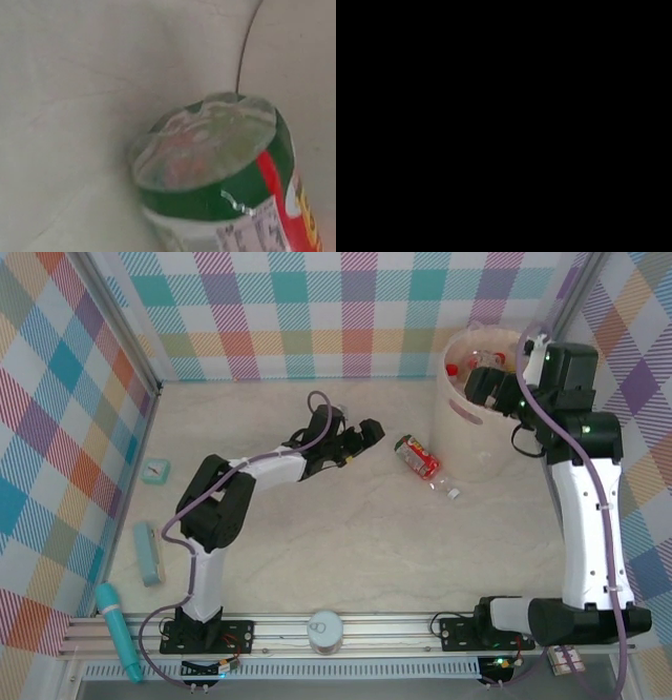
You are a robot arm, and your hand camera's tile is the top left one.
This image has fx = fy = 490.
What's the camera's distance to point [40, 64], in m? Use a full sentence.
The z-distance from the camera to point [40, 64] is 0.168m.
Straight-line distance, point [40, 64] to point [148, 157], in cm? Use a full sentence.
In the real scene, point [40, 64] and point [148, 157] are separated by 5.0cm, point to point.
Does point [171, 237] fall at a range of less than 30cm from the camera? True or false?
True.
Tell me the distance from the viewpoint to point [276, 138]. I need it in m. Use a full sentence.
Along the camera's viewing axis, point [276, 138] is 0.165m out.
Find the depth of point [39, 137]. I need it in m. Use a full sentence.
Point [39, 137] lies at roughly 0.168m from the camera.
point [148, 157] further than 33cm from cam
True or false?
False.
